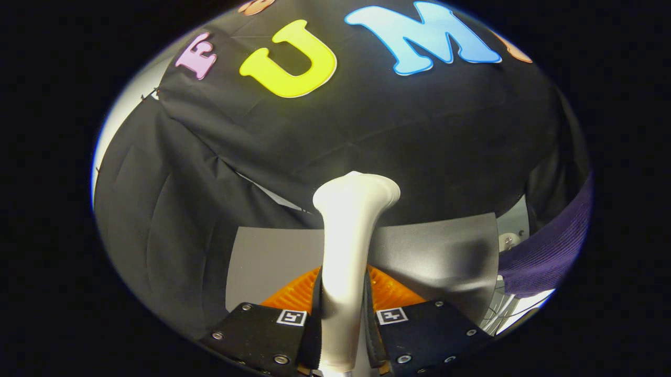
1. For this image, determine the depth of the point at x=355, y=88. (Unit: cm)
About 40.8cm from the camera.
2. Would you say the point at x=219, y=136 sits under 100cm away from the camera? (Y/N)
Y.
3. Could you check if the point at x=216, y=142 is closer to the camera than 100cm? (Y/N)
Y.
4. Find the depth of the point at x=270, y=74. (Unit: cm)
Close to 37.8cm.
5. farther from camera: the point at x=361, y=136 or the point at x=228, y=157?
That would be the point at x=228, y=157.
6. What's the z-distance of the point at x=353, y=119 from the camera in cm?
49.6cm from the camera.
